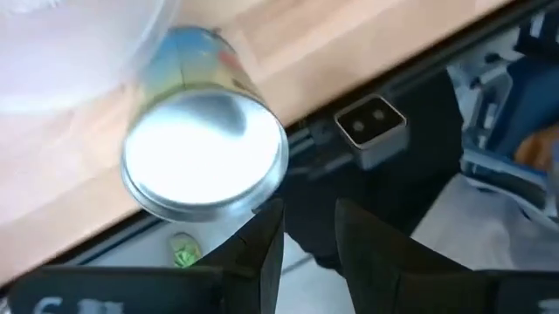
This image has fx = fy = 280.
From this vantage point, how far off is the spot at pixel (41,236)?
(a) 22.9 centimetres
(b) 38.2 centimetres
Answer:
(a) 22.9 centimetres
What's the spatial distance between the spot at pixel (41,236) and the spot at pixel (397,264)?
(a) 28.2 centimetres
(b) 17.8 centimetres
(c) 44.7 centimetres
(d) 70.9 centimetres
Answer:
(a) 28.2 centimetres
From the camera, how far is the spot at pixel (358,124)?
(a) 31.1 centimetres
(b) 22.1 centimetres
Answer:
(b) 22.1 centimetres
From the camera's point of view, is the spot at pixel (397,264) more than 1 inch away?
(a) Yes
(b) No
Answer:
(a) Yes
